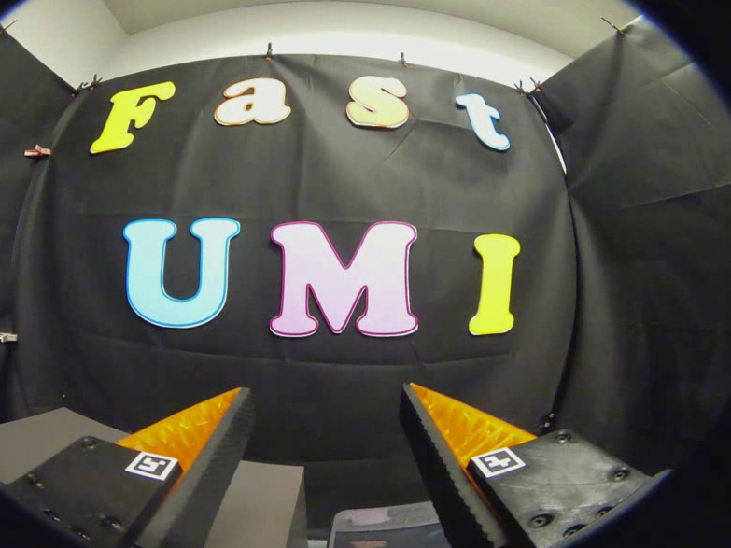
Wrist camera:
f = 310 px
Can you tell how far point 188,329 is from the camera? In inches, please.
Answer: 25.6 in
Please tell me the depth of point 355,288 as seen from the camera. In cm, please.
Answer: 73.5 cm
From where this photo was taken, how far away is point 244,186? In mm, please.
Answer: 721 mm
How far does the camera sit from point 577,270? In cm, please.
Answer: 89.1 cm
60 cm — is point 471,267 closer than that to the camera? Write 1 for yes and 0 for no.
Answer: 0
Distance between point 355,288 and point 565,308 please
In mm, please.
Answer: 714 mm
